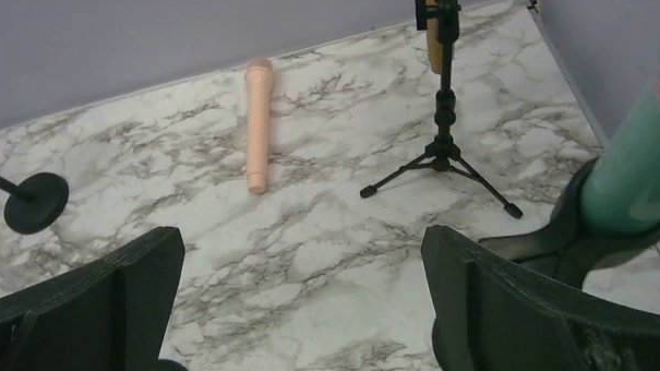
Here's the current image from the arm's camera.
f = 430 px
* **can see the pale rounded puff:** No.
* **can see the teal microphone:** Yes.
